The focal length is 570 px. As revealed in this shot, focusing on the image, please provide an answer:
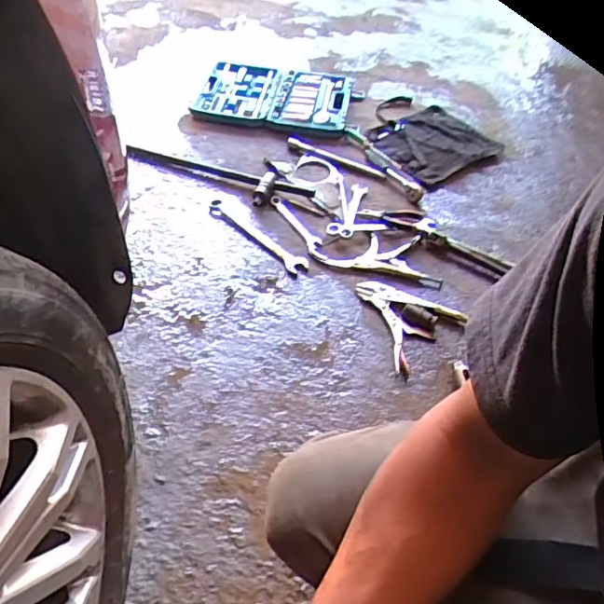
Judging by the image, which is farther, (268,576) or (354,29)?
(354,29)

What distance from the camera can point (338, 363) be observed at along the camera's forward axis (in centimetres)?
94.0

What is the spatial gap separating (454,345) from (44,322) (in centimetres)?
74.1

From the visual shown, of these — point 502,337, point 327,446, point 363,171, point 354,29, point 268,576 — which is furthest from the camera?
point 354,29

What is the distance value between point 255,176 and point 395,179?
30.6cm

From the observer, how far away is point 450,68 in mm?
1532

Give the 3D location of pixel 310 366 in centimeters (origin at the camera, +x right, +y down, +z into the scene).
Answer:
(1.5, 10.7, 93.2)

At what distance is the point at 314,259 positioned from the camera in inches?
42.66

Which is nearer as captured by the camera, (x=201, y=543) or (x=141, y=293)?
(x=201, y=543)

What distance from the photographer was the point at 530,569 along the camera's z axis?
1.384 ft

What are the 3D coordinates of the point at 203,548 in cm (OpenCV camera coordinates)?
(-12.8, 32.2, 74.0)

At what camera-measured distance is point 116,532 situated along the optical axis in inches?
21.43

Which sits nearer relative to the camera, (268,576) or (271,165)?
(268,576)

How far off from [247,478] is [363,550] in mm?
429

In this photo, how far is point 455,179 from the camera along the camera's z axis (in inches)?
49.10

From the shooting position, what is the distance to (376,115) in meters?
1.394

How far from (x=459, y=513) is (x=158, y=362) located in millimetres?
651

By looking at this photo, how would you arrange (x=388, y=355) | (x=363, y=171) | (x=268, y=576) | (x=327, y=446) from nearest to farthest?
(x=327, y=446)
(x=268, y=576)
(x=388, y=355)
(x=363, y=171)

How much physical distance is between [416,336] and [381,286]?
11.9cm

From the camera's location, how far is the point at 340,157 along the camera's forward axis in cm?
128.0

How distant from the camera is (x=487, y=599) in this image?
0.410 m

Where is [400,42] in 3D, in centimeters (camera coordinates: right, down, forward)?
(28.1, -74.3, 162.2)

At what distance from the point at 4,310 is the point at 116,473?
25.7 centimetres
